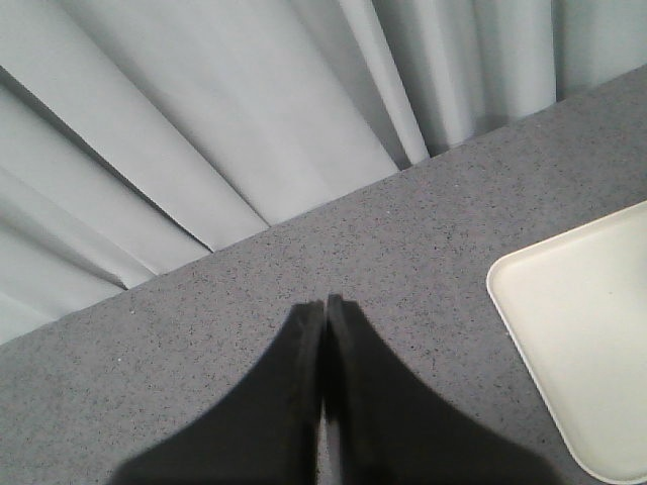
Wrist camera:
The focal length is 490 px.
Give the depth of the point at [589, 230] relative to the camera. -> 499 millimeters.
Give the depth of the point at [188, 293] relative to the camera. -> 662 millimeters.
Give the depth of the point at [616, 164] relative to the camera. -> 541 millimeters.
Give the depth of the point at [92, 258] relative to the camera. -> 658 millimeters.
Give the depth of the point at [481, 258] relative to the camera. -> 534 millimeters.
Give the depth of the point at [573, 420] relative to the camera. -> 413 millimeters.
